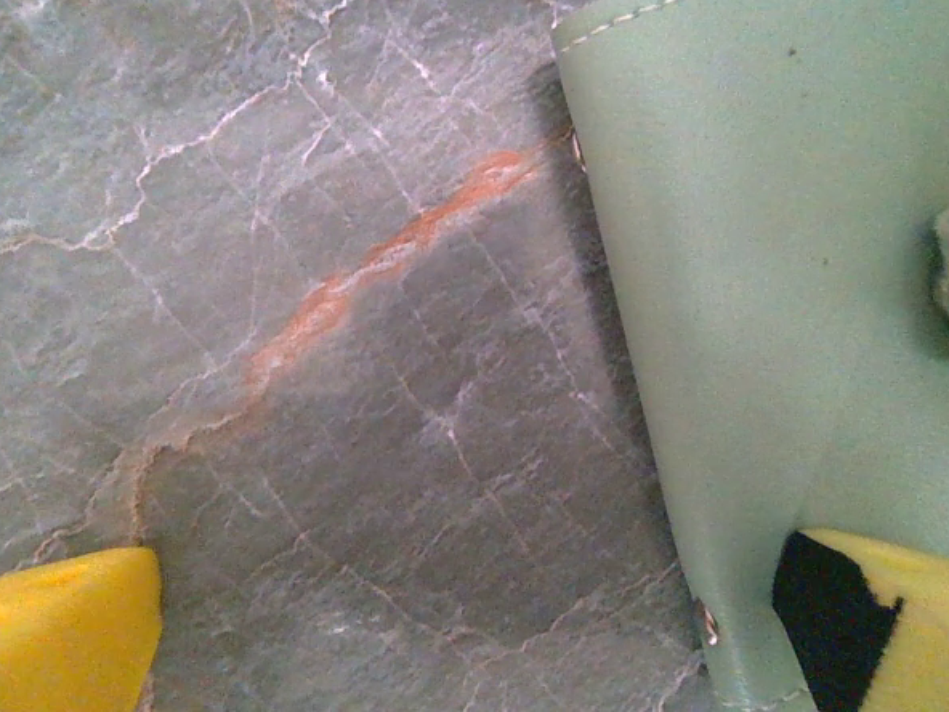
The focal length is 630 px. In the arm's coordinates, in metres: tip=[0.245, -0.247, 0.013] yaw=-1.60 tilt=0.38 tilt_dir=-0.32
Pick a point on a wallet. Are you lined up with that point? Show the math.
Wallet: at (778, 98)
Going straight down, the gripper lands at: (469, 547)
Error right in the picture ≈ 0.037 m
Error up in the picture ≈ 0.063 m
Picture right, in the arm's axes = (cos(yaw), sin(yaw)) = (cos(-1.60), sin(-1.60)) = (-0.029, -1.000)
Picture up, in the arm's axes = (-sin(yaw), cos(yaw)) = (1.000, -0.029)
Move = error right · picture right + error up · picture up = 0.037 · (-0.029, -1.000) + 0.063 · (1.000, -0.029) = (0.062, -0.039) m
Goal = tip + move = (0.245, -0.247) + (0.062, -0.039) = (0.307, -0.286) m
Distance to move = √(0.062² + (-0.039)²) = 0.073 m
Lined up (within 0.02 m)? 0.073 ≥ 0.02, so no
